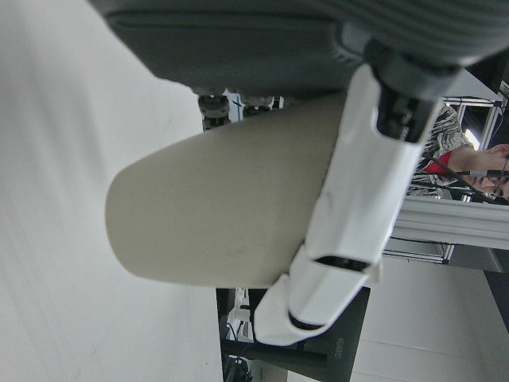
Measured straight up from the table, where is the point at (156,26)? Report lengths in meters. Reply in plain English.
It's 0.175 meters up.
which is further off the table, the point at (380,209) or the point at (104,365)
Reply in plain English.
The point at (380,209) is higher.
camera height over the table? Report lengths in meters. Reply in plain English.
It's 0.218 meters up.
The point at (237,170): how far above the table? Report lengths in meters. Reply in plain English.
Its height is 0.186 meters.
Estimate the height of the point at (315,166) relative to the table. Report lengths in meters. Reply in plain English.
Its height is 0.212 meters.
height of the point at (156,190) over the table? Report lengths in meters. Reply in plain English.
Its height is 0.154 meters.
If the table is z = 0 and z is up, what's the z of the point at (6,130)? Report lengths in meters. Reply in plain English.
Its height is 0.000 meters.
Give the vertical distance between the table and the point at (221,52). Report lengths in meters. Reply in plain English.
It's 0.187 meters up.
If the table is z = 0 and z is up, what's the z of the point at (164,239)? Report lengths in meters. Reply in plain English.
It's 0.160 meters up.
